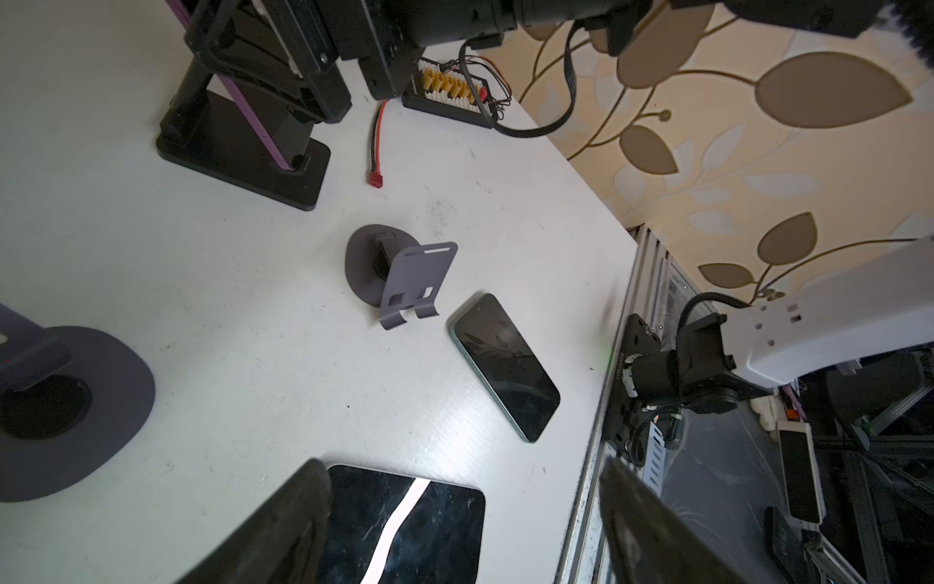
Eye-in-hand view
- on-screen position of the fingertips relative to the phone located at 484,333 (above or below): below
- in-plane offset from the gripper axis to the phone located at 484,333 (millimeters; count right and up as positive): [23, -106]
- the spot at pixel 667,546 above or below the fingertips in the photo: below
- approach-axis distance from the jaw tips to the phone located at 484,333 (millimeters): 231
